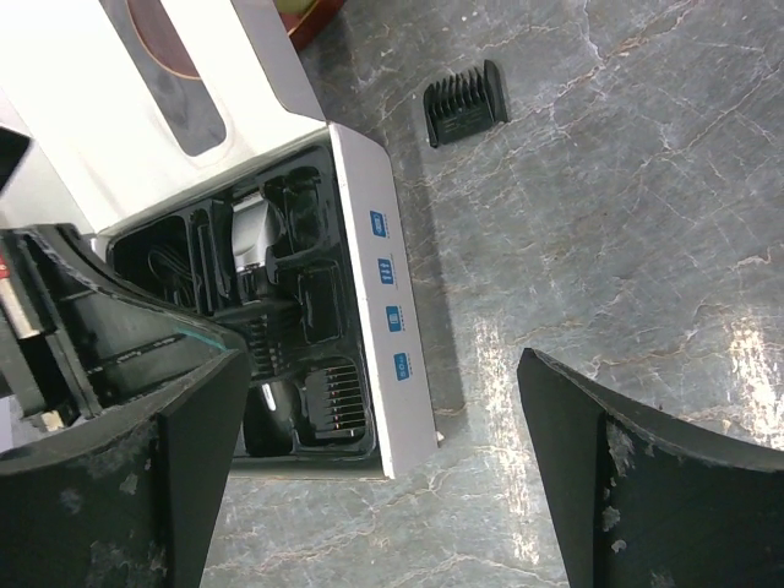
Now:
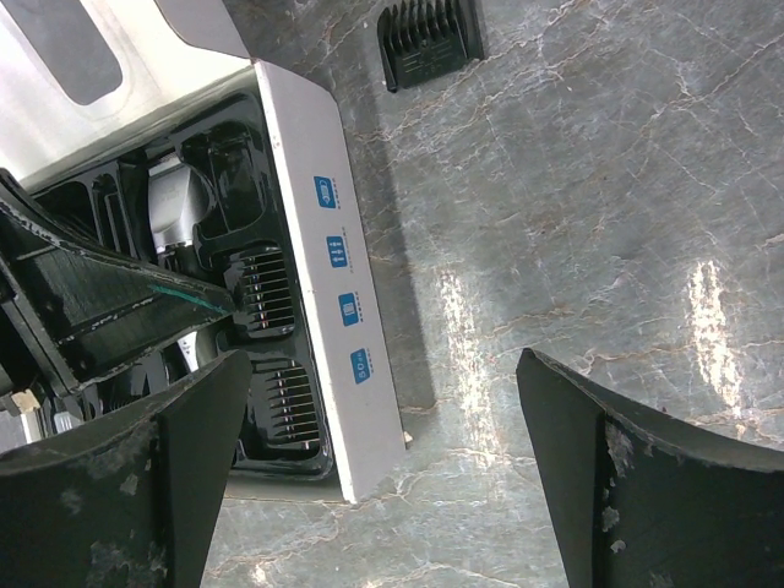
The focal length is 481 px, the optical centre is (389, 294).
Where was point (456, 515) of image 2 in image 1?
[481, 507]
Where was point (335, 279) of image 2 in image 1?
[383, 293]
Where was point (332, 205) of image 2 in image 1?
[383, 234]
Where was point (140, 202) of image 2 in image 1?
[225, 231]
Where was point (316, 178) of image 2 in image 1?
[371, 212]
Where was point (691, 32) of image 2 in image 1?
[669, 102]
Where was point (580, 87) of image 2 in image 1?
[584, 143]
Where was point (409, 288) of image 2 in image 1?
[444, 305]
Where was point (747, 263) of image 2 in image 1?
[724, 282]
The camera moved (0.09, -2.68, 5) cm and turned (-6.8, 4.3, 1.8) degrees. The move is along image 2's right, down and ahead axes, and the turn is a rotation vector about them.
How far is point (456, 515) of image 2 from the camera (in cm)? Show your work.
Match in image 1: (481, 507)
Lens distortion: small
With the camera's turn undone = (481, 507) rotated by (6.8, -4.3, -1.8) degrees = (446, 438)
Parallax in y = 438 - 515 = -77 px
Pixels from centre = 438 - 294 = 144 px
Depth = (focal length * move down - pixels from centre * move ahead) / parallax = (481 * (-2.68) - 144 * 5) / (-77) = (-1289.08 - 720) / (-77) = -2009.08 / (-77) = 26.1 cm
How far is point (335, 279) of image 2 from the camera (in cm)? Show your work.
Match in image 1: (383, 293)
Lens distortion: small
With the camera's turn undone = (383, 293) rotated by (6.8, -4.3, -1.8) degrees = (346, 236)
Parallax in y = 236 - 279 = -43 px
Pixels from centre = 236 - 294 = -58 px
Depth = (focal length * move down - pixels from centre * move ahead) / parallax = (481 * (-2.68) - (-58) * 5) / (-43) = (-1289.08 - (-290)) / (-43) = -999.08 / (-43) = 23.2 cm
